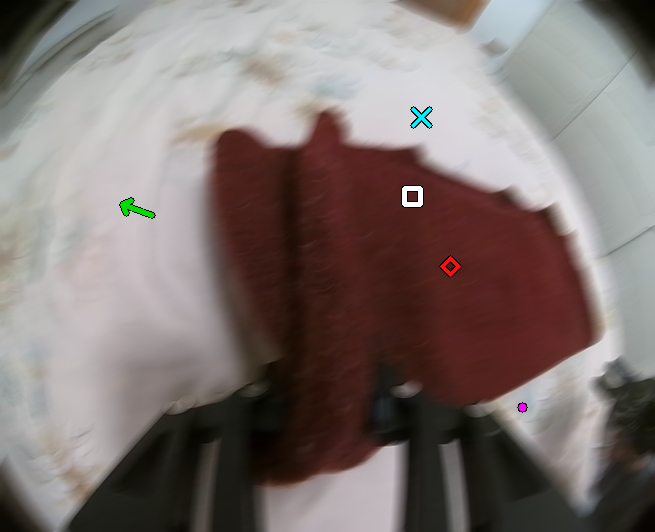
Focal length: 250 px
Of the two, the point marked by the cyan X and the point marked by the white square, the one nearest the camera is the point marked by the white square.
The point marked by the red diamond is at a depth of 0.191m.
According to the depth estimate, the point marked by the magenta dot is 0.207m from the camera.
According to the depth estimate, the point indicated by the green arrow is 0.148m from the camera.
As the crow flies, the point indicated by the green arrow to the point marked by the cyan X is 0.376m.
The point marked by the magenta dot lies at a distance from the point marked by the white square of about 0.277m.
